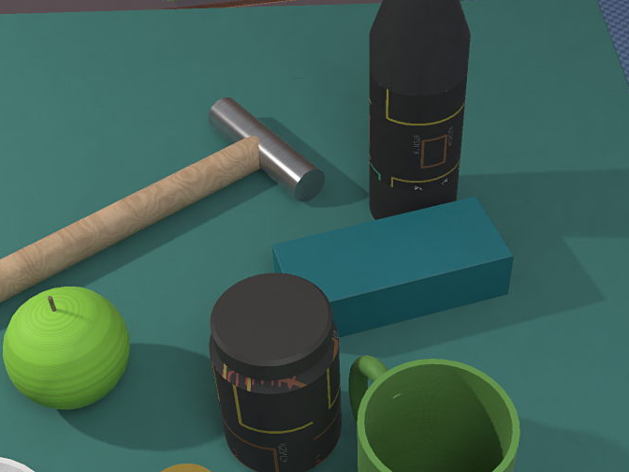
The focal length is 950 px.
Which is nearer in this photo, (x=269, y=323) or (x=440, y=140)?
(x=269, y=323)

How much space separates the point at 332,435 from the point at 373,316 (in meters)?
0.093

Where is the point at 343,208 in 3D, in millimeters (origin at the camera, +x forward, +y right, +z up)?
(664, 21, 19)

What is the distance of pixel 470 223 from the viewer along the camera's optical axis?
0.597m

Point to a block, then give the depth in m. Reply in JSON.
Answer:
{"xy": [402, 265], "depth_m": 0.574}

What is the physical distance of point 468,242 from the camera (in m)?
0.586

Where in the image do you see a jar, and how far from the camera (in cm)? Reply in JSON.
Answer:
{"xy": [277, 372], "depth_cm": 44.9}

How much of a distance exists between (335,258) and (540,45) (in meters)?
0.329

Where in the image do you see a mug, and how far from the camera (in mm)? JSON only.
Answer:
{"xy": [431, 418], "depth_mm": 458}

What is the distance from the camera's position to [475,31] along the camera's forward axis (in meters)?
0.817

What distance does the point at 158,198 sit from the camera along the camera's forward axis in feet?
2.117

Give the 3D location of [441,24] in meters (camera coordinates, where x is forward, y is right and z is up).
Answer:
(0.539, 0.072, 0.119)

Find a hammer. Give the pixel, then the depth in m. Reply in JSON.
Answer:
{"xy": [109, 227], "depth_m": 0.630}

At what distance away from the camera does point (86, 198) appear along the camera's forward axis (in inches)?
26.90

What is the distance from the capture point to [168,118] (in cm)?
74.7

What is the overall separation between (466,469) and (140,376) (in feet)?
0.669

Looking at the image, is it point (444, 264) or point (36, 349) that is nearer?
point (36, 349)

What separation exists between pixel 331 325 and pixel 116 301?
7.89 inches

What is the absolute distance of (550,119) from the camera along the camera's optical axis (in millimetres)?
726

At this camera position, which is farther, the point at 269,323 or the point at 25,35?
the point at 25,35

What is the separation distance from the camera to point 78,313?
52.0cm
